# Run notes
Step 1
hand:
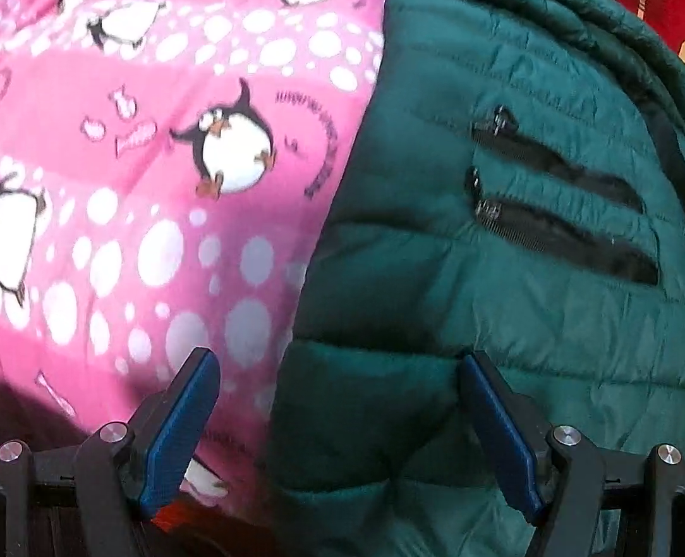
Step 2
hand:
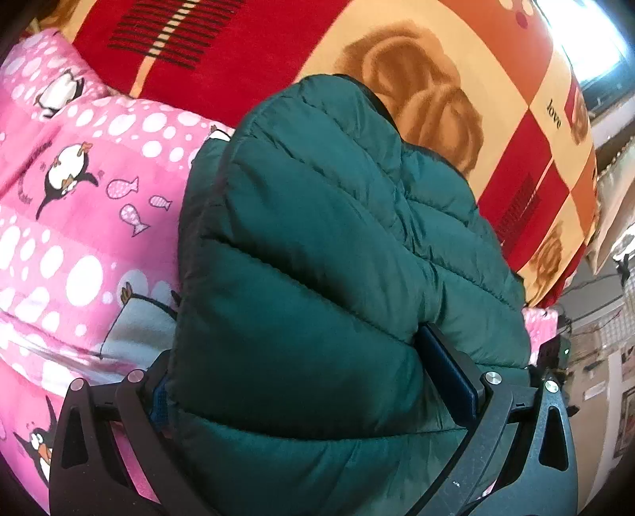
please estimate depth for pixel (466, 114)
Roughly 20.0 centimetres from the viewpoint.
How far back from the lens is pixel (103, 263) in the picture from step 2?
I'd say 8.0 centimetres.
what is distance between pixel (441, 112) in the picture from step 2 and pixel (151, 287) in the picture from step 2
Best guess: 28.6 centimetres.
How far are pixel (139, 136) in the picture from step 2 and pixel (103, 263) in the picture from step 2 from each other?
9.3 centimetres
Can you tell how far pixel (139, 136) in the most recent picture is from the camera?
Pixel (139, 136) in the most recent picture sits about 11.6 centimetres away.
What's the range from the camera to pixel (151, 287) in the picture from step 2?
About 9.1 centimetres.
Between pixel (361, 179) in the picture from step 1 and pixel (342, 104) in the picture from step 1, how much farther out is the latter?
Pixel (342, 104) in the picture from step 1 sits 2.8 centimetres further back.
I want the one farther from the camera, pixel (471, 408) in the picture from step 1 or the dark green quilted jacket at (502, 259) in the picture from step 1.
The more distant is the dark green quilted jacket at (502, 259) in the picture from step 1.
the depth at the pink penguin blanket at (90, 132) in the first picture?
About 14.0 centimetres from the camera.
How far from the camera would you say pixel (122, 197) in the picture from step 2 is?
I'd estimate 10.1 centimetres.
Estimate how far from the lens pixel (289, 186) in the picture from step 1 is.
Its depth is about 14.4 centimetres.
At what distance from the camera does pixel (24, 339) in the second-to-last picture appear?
Approximately 12.0 centimetres.
